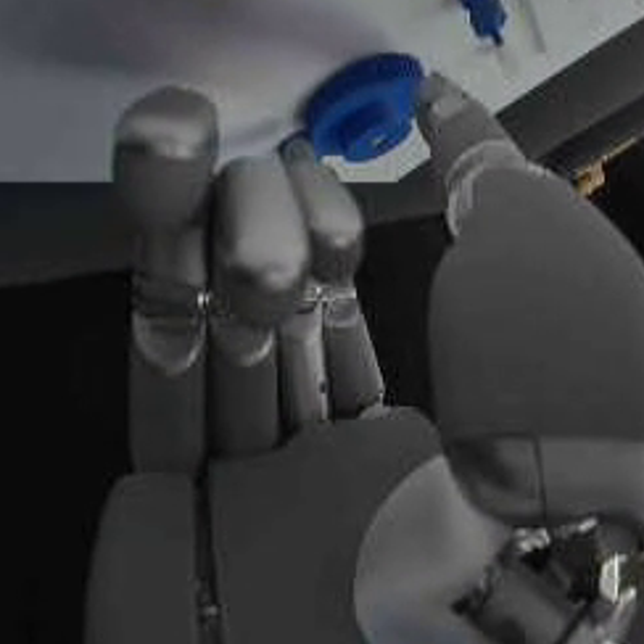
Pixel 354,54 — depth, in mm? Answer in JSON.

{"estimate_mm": 117}

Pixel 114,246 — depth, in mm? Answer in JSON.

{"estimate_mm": 229}

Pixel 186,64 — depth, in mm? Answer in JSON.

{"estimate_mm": 95}

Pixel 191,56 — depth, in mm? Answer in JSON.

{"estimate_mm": 93}

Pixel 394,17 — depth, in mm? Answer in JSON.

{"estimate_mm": 102}

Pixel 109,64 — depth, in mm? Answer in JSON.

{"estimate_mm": 82}

